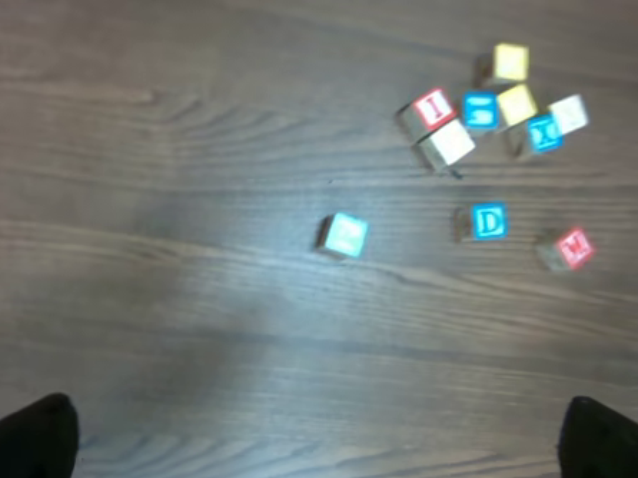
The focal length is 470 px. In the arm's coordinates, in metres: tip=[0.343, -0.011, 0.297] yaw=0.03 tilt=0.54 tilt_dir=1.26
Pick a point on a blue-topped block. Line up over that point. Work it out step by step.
Blue-topped block: at (489, 213)
Going straight down, the gripper lands at: (240, 316)
Gap right in the image ~ 0.214 m
Gap up in the image ~ 0.092 m
Image right, in the arm's axes = (cos(yaw), sin(yaw)) = (cos(0.03), sin(0.03)) = (1.000, 0.030)
Image up, in the arm's axes = (-sin(yaw), cos(yaw)) = (-0.030, 1.000)
Move = gap right * image right + gap up * image up = 0.214 * (1.000, 0.030) + 0.092 * (-0.030, 1.000) = (0.211, 0.098) m
Goal = tip + move = (0.343, -0.011) + (0.211, 0.098) = (0.554, 0.087) m
Distance to move = sqrt(0.211**2 + 0.098**2) = 0.233 m
Lined up to begin with (within 0.02 m)? 0.233 >= 0.02, so no
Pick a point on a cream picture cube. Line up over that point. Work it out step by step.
Cream picture cube: at (448, 143)
Going straight down, the gripper lands at: (240, 316)
Gap right in the image ~ 0.175 m
Gap up in the image ~ 0.151 m
Image right, in the arm's axes = (cos(yaw), sin(yaw)) = (cos(0.03), sin(0.03)) = (1.000, 0.030)
Image up, in the arm's axes = (-sin(yaw), cos(yaw)) = (-0.030, 1.000)
Move = gap right * image right + gap up * image up = 0.175 * (1.000, 0.030) + 0.151 * (-0.030, 1.000) = (0.170, 0.156) m
Goal = tip + move = (0.343, -0.011) + (0.170, 0.156) = (0.513, 0.145) m
Distance to move = sqrt(0.170**2 + 0.156**2) = 0.231 m
Lined up to begin with (within 0.02 m)? 0.231 >= 0.02, so no
